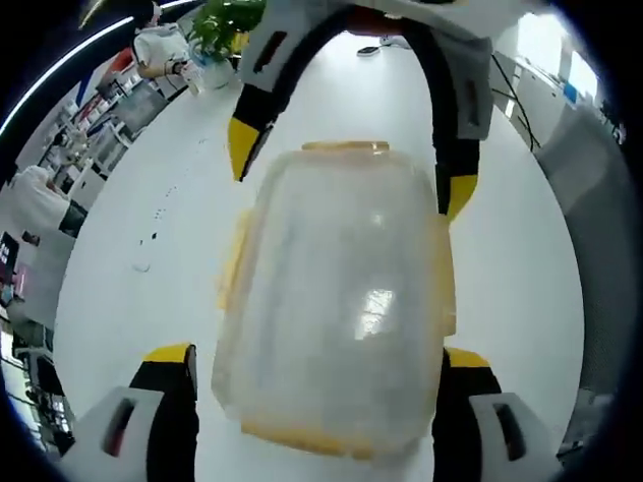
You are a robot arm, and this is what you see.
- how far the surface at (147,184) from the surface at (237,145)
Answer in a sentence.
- My estimate is 15.9 inches.
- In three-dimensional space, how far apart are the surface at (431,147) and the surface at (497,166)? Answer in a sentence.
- I get 3.9 inches.
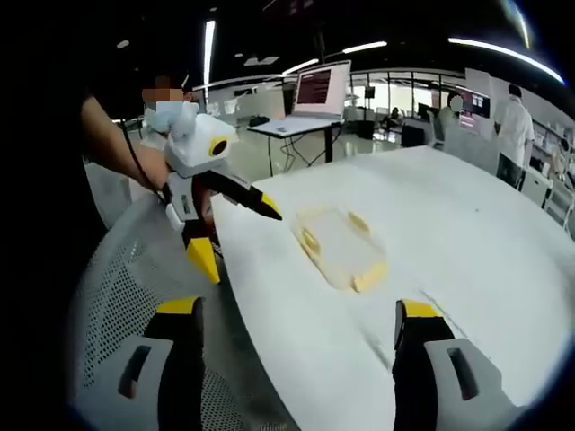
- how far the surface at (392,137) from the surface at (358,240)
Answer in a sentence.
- My estimate is 203.7 inches.
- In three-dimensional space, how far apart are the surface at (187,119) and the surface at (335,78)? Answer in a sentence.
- I get 25.3 inches.
